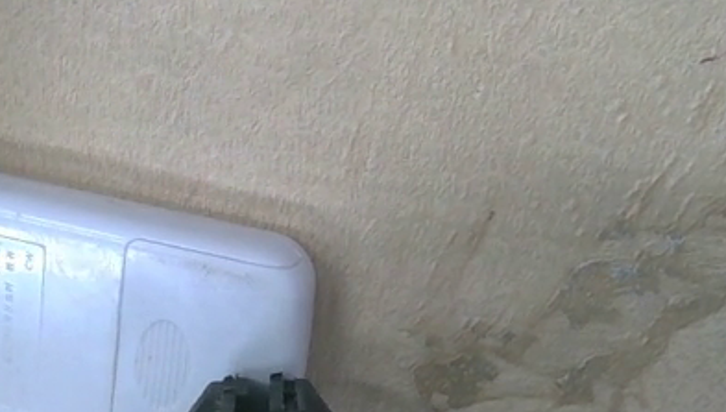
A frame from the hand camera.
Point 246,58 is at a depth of 15.1 cm.
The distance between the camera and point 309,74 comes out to 15.0 cm.
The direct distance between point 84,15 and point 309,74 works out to 4.6 cm.
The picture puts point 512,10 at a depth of 14.2 cm.
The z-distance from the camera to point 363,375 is 16.3 cm.
